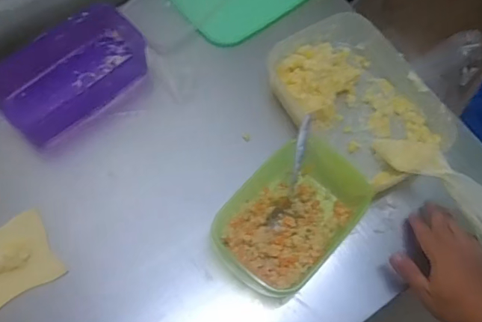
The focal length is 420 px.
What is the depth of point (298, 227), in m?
0.52
